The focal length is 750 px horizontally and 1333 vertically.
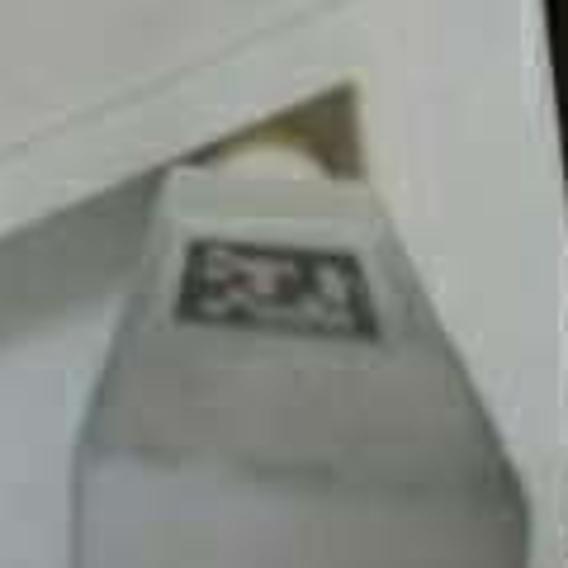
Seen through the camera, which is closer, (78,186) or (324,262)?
(324,262)

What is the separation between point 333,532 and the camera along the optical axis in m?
0.053

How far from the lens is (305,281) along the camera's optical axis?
0.082 meters

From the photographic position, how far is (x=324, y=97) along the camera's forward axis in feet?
0.378

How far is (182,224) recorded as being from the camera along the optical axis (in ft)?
0.308

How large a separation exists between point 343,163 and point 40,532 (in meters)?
0.074

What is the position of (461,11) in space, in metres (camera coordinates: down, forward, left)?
(-0.022, 0.109, -0.026)

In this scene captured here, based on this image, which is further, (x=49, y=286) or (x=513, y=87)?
(x=49, y=286)

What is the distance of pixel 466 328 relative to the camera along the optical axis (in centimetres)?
11.6

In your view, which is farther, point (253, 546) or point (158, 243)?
point (158, 243)

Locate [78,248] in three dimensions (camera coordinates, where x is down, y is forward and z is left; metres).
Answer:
(-0.004, 0.137, 0.039)

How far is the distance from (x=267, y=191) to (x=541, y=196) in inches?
1.60

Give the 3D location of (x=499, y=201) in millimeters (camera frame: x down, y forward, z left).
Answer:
(-7, 113, -32)

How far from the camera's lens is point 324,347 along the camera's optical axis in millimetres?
70

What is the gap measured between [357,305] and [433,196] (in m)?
0.038

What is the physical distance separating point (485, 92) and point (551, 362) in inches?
1.01

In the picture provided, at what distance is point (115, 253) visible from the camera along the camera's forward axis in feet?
0.451

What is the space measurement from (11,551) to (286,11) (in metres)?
0.084

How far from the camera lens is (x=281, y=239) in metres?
0.093

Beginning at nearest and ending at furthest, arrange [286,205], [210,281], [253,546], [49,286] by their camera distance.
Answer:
[253,546]
[210,281]
[286,205]
[49,286]

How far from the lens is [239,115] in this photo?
11.0 cm

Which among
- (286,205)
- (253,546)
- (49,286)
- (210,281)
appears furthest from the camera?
(49,286)

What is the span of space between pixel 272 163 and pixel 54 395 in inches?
2.16
